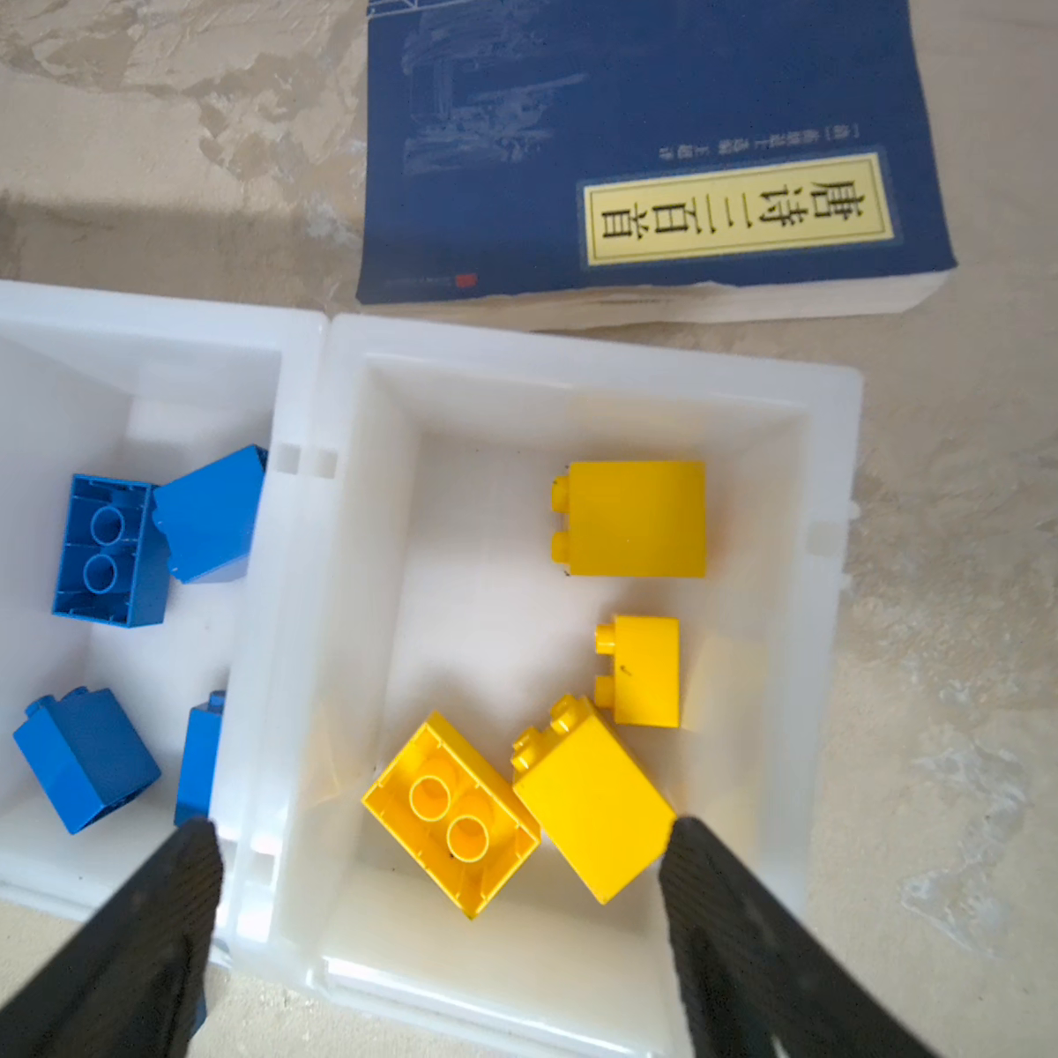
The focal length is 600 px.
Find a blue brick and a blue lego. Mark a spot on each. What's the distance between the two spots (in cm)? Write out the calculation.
Blue brick: pixel (207, 504), depth ≈ 19.9 cm
Blue lego: pixel (78, 740), depth ≈ 20.5 cm
Difference in the image plane ≈ 8.9 cm
Depth difference = 20.5 - 19.9 = 0.6 cm
Total distance = sqrt(difference in the image plane^2 + depth difference^2) = sqrt(8.9^2 + 0.6^2) = 8.9 cm
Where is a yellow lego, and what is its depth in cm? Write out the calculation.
Pixel: (443, 799)
Edge pixels: (412, 856), (497, 771)
Apparent size = sqrt((497 - 412)^2 + (856 - 771)^2) = 120 px
Actual size ≈ 3.6 cm
Distance = focal length * actual size / apparent size = 600 * 3.6 / 120 = 18.0 cm
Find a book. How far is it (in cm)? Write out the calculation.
Pixel: (630, 160)
Edge pixels: (368, 164), (934, 164)
Apparent size = 934 - 368 = 566 px
Actual size ≈ 18.6 cm
Distance = focal length * actual size / apparent size = 600 * 18.6 / 566 = 19.7 cm
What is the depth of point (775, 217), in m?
0.191
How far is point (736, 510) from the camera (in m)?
0.163
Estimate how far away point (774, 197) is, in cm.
19.3
